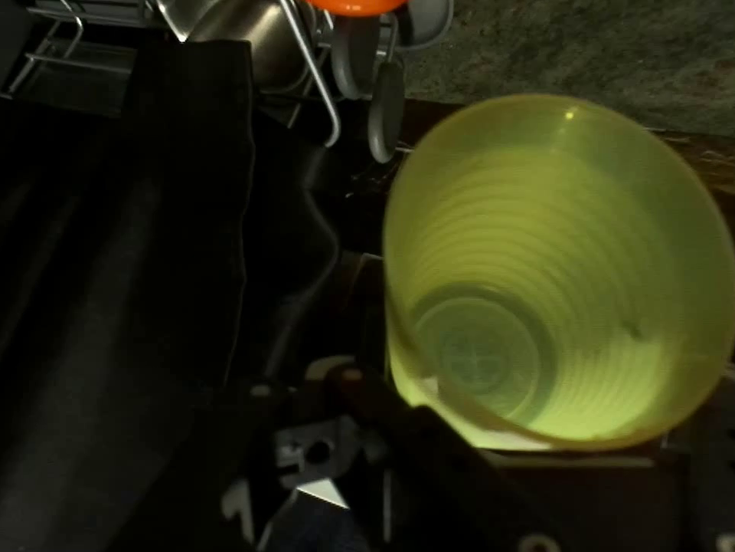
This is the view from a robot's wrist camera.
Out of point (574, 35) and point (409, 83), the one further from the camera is point (409, 83).
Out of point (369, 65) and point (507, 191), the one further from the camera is point (369, 65).
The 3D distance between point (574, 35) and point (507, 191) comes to 241 mm.
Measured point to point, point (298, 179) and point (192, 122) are 73 mm apart.
